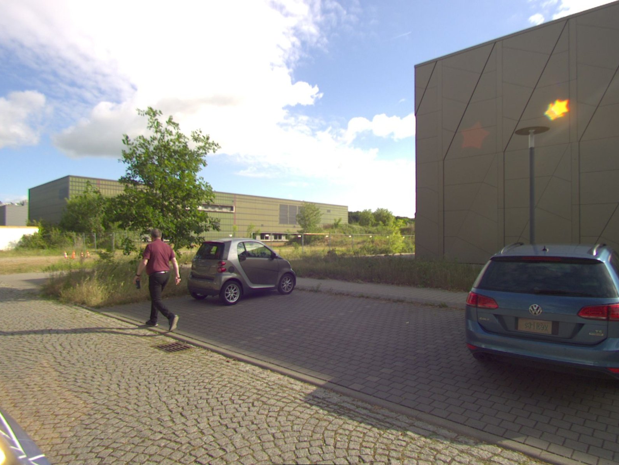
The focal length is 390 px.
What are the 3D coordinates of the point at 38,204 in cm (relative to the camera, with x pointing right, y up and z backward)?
(-4627, 461, -6626)

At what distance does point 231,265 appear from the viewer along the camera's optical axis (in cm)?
922

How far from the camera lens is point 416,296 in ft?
31.9

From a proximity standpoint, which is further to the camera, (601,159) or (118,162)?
(601,159)

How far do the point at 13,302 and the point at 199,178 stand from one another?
18.7ft

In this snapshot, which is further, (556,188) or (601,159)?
(556,188)

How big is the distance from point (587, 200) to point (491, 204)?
3488 mm

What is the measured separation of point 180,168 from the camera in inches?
492

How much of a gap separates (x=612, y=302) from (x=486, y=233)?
14.9 meters

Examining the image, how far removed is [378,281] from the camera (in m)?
12.2

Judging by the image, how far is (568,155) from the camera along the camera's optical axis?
1530 cm

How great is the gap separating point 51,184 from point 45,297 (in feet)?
202

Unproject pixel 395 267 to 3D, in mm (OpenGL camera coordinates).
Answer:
(2829, -1107, -12721)

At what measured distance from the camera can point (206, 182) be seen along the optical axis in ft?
39.6

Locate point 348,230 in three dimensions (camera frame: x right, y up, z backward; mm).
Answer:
(7771, 355, -76877)

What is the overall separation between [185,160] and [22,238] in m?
37.6

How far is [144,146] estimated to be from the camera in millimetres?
12386

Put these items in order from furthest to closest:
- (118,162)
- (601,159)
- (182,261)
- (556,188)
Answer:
(556,188), (601,159), (118,162), (182,261)

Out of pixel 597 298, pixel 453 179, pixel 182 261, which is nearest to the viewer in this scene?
pixel 597 298

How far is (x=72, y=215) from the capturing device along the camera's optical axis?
45787 millimetres

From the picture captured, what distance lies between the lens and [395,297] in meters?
9.56

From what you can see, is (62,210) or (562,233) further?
(62,210)

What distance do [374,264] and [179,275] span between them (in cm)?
697
